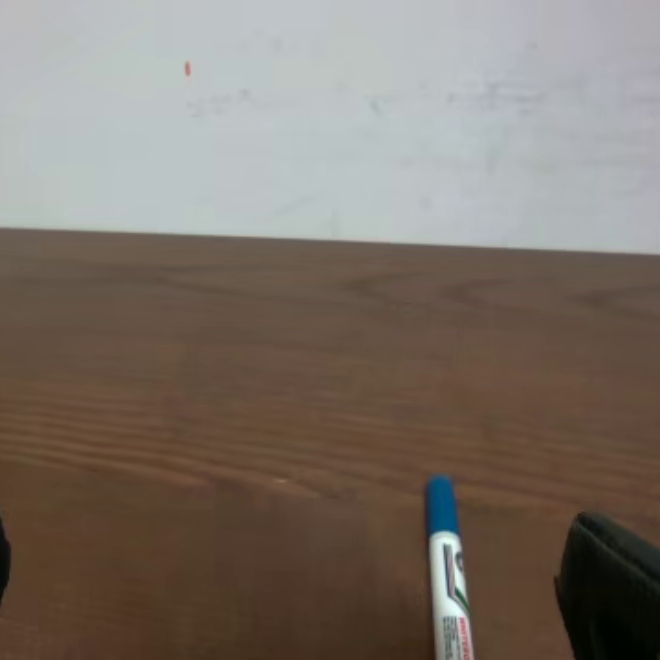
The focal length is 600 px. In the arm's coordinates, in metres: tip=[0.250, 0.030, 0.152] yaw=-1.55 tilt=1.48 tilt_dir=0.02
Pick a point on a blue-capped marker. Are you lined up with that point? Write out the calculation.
Blue-capped marker: at (450, 594)
Spot straight below the gripper: below the picture
Gap right in the picture ≈ 0.070 m
Gap up in the picture ≈ 0.093 m
Picture right, in the arm's axes = (cos(yaw), sin(yaw)) = (cos(-1.55), sin(-1.55)) = (0.021, -1.000)
Picture up, in the arm's axes = (-sin(yaw), cos(yaw)) = (1.000, 0.021)
Move = gap right * picture right + gap up * picture up = 0.070 * (0.021, -1.000) + 0.093 * (1.000, 0.021) = (0.094, -0.068) m
New position = tip + move = (0.250, 0.030) + (0.094, -0.068) = (0.344, -0.038) m
Distance to move = sqrt(0.094^2 + (-0.068)^2) = 0.116 m
Lined up (within 0.02 m)? 0.116 >= 0.02, so no
